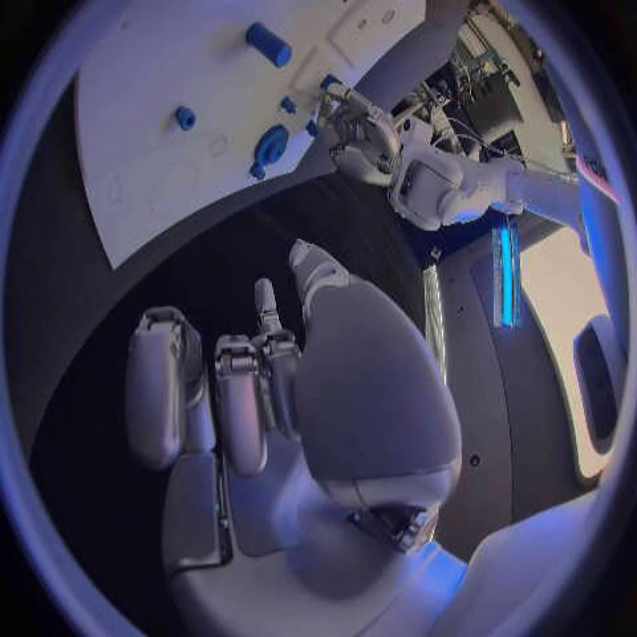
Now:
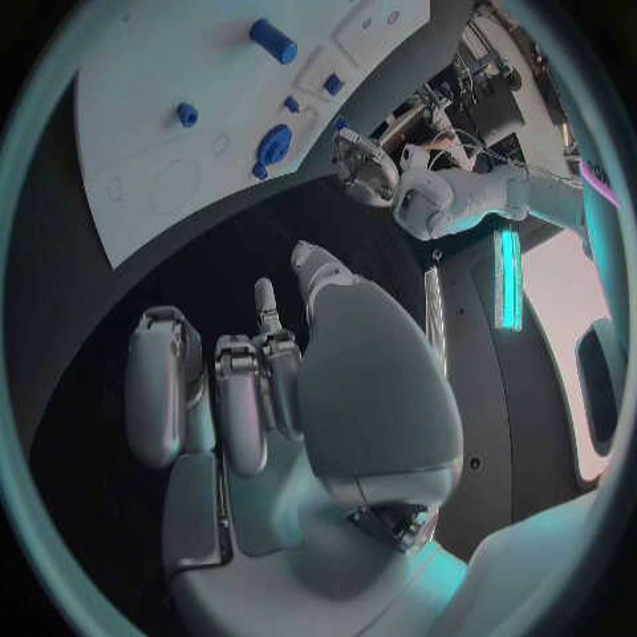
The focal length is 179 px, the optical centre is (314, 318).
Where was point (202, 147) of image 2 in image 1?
[201, 148]
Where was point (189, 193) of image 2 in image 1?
[188, 193]
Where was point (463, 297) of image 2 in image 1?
[463, 296]
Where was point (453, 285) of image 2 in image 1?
[452, 284]
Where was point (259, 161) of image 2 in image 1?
[257, 161]
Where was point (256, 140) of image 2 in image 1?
[254, 140]
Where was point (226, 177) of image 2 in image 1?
[225, 177]
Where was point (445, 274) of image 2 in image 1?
[444, 272]
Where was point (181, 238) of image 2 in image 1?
[180, 237]
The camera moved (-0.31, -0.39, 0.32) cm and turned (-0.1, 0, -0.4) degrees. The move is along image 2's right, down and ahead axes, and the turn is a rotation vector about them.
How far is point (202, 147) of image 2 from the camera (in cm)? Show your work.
Match in image 1: (201, 148)
Lens distortion: too large to triangulate
Depth by eye ≈ 13.1 cm
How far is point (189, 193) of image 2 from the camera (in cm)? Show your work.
Match in image 1: (188, 193)
Lens distortion: too large to triangulate
Depth by eye ≈ 16.5 cm
